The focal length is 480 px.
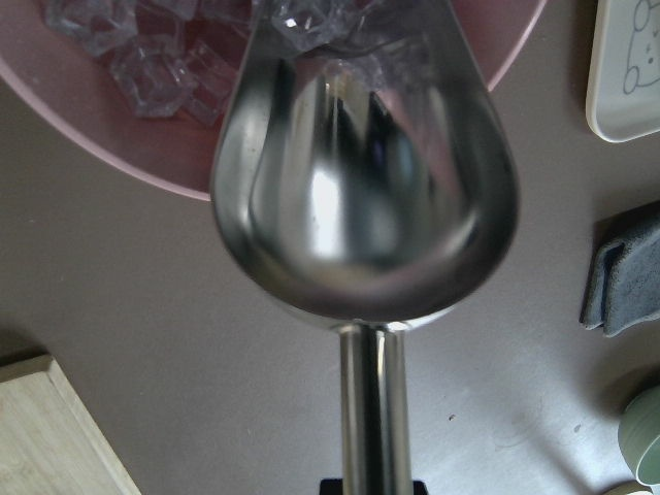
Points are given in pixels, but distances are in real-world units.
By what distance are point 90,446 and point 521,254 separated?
337 millimetres

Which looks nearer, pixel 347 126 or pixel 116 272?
pixel 347 126

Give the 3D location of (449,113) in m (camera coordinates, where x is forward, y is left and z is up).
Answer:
(0.136, -0.034, 0.038)

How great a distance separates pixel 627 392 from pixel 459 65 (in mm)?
530

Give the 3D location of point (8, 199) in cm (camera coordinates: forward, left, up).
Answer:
(24.1, 16.4, 2.4)

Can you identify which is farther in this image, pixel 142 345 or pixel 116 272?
pixel 142 345

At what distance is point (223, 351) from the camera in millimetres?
329

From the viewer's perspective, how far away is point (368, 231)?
12.2 cm

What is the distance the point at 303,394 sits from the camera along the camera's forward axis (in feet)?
1.225

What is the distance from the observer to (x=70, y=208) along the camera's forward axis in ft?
0.829

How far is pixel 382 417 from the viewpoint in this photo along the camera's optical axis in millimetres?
102

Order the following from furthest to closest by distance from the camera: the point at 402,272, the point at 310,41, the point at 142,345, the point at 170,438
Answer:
the point at 170,438, the point at 142,345, the point at 310,41, the point at 402,272

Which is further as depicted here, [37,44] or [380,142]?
[37,44]

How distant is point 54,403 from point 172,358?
7.2 cm

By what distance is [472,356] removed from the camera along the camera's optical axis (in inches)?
16.34

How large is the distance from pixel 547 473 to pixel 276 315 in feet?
1.435

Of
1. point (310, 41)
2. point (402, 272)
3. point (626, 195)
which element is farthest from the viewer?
point (626, 195)

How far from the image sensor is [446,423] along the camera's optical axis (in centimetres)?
45.0

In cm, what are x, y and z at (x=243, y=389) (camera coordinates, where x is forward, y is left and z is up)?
(35.1, 6.4, -10.6)

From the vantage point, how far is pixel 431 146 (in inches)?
5.17

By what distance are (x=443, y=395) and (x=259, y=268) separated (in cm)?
35.0

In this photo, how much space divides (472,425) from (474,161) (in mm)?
400

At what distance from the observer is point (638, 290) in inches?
16.76
